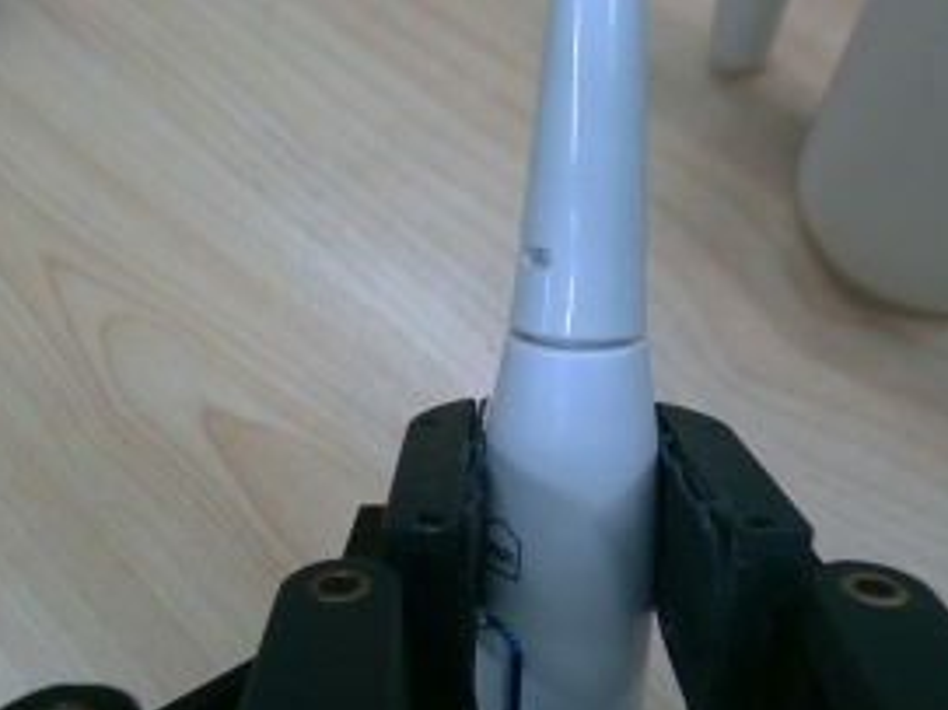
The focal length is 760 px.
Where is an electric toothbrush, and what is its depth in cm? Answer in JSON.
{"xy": [564, 505], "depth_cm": 8.8}
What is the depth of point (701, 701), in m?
0.077
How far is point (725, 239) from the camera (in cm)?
19.8
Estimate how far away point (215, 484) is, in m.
0.194
